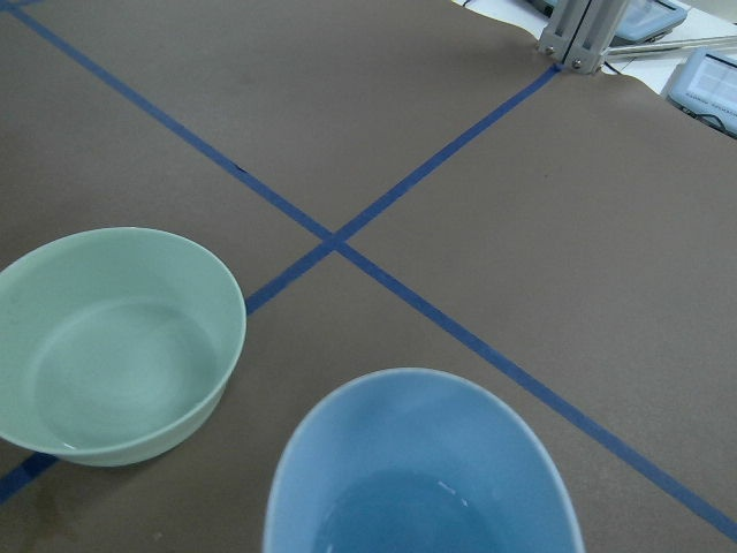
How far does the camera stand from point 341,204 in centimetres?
37.8

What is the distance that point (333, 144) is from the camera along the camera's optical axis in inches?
16.56

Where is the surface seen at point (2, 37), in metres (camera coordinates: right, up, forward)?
(-0.314, 0.203, 0.452)

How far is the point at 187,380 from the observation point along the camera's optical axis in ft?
0.882

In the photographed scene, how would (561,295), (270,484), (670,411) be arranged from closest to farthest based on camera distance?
(270,484), (670,411), (561,295)

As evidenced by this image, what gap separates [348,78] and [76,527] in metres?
0.403

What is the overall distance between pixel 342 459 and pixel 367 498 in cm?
2.4

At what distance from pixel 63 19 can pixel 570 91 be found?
1.595 feet

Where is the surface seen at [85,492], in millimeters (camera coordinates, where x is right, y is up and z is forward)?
(-125, -96, 233)

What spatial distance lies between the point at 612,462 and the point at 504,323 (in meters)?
0.096

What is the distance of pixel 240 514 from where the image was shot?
9.28 inches

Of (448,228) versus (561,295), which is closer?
(561,295)

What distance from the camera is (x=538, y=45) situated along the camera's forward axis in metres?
0.573

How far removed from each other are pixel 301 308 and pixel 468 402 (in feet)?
0.490

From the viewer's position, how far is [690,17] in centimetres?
92.6

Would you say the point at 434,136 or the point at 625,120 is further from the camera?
the point at 625,120

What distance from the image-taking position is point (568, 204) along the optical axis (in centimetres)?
41.6

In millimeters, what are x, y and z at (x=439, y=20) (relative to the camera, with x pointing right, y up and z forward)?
(78, 283, 590)

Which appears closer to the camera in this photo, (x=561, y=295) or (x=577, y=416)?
(x=577, y=416)

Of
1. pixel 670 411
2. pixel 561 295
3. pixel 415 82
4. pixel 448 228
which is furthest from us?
pixel 415 82

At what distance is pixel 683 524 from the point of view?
0.265m

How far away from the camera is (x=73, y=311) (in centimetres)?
28.1

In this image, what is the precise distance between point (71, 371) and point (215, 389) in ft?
0.308
